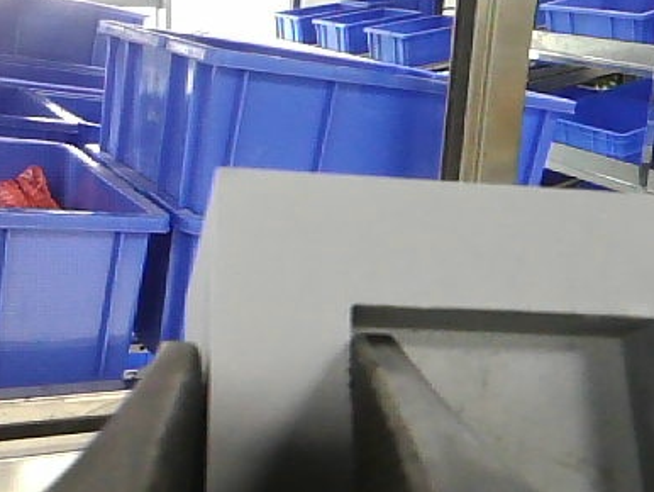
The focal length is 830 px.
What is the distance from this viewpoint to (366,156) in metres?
0.87

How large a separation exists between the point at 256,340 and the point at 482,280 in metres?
0.04

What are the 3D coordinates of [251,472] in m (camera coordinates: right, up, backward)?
(-0.010, -0.031, -0.119)

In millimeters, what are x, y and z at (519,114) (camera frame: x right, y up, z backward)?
(186, 127, -816)

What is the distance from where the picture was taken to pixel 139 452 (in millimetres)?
87

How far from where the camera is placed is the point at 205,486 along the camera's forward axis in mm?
118

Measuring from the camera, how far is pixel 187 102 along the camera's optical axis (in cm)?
80.0

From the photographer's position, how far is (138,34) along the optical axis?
88.6cm

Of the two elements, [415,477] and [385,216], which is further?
[385,216]

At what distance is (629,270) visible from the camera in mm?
136

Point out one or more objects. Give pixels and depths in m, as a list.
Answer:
- rack post [498,2]: 0.761 m

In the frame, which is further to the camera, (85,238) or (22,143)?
(22,143)

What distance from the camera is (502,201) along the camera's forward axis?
5.34 inches

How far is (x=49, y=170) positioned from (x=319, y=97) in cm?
39.2

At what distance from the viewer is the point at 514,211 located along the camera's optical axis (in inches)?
5.34

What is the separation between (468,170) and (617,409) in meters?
0.69

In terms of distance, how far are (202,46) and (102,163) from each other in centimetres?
27.1

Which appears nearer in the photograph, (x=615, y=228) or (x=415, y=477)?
(x=415, y=477)
